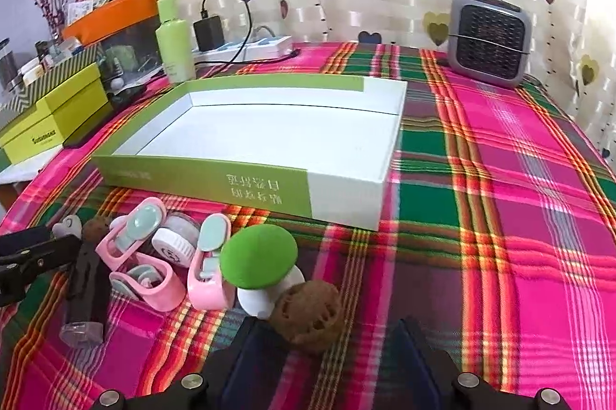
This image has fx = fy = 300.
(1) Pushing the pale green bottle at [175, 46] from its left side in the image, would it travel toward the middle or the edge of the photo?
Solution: the middle
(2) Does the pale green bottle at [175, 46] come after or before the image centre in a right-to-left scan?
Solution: after
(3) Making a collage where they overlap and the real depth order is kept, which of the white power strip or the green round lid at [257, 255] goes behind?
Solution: the white power strip
